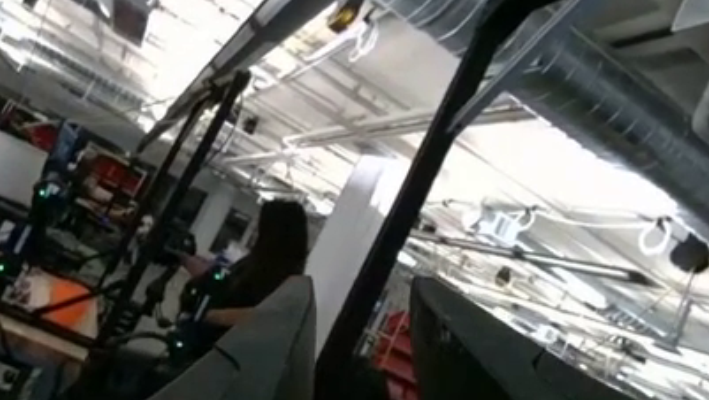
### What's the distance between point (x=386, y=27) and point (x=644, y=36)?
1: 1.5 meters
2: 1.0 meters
1

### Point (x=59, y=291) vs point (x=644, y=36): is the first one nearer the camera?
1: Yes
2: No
1

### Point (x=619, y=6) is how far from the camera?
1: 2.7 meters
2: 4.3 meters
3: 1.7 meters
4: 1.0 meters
1

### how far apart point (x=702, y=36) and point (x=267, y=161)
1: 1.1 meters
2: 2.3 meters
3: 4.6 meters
3

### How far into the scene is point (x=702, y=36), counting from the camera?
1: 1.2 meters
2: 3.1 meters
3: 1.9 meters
3

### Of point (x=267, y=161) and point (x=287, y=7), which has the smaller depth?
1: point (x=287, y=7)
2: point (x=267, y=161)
1

